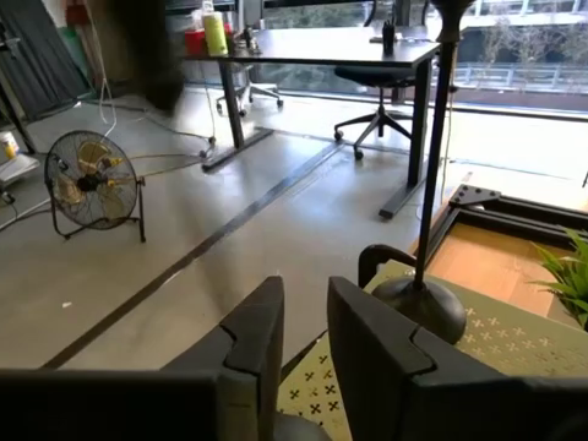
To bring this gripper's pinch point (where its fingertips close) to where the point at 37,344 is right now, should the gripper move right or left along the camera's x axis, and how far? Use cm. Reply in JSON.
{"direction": "left", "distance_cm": 111.0}

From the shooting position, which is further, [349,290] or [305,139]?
[305,139]

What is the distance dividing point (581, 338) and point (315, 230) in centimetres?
191.4

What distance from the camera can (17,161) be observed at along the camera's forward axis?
10.098ft

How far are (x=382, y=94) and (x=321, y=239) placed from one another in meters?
1.511

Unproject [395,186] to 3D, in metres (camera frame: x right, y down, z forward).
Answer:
(0.617, -0.207, 2.491)

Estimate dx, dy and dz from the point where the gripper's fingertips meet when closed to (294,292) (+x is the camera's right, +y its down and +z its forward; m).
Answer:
(-0.003, 0.304, 1.688)

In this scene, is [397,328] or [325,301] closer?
[397,328]

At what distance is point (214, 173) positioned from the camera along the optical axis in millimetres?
2895

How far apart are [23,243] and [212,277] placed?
1.317 meters

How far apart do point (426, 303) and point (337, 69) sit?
266.6cm

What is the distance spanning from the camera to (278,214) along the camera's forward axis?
2348 mm

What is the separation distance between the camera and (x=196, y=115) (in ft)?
13.007

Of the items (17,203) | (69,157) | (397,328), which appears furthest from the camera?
(17,203)

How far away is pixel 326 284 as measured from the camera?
182.3 centimetres

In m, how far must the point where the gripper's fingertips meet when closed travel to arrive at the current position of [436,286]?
0.207

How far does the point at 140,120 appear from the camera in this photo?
4049 mm

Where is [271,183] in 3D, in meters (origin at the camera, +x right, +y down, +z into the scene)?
(-0.158, -0.253, 2.695)

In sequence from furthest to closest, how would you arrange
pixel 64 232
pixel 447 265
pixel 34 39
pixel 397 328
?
pixel 34 39
pixel 64 232
pixel 447 265
pixel 397 328

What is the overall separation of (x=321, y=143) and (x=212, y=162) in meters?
0.860

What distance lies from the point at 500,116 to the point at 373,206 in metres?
1.527

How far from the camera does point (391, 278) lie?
33.4 cm

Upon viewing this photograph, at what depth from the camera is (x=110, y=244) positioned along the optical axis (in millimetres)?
2226

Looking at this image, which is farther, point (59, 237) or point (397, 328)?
point (59, 237)

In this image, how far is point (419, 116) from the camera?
2199 millimetres

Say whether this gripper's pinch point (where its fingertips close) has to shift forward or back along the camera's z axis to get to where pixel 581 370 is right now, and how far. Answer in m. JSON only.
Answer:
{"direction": "forward", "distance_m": 0.144}

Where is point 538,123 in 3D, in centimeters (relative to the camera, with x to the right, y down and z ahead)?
(175.2, -70.0, 296.2)
